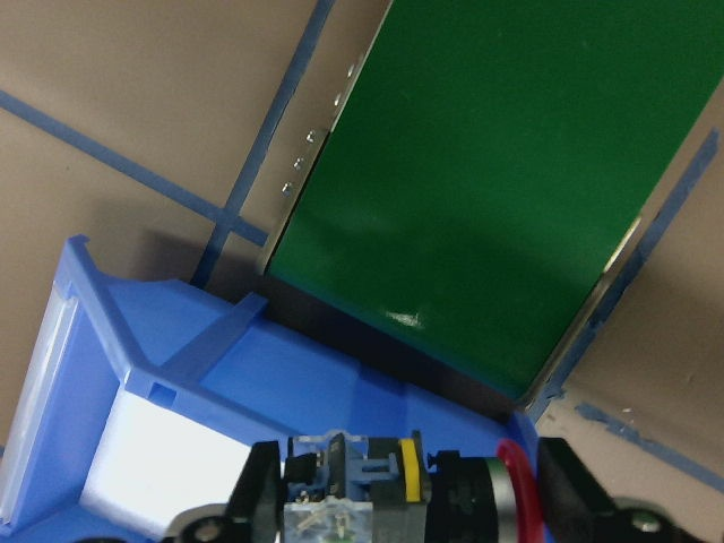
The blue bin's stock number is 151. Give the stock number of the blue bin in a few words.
Stock number 151

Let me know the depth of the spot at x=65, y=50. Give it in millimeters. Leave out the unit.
324

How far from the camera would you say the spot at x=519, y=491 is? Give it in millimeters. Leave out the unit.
142

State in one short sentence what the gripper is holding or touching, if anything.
The gripper is holding an object with black, yellow and red parts.

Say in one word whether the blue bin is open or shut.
Open

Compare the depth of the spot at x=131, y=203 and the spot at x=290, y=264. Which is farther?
spot at x=131, y=203

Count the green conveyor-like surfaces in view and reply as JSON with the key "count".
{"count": 1}

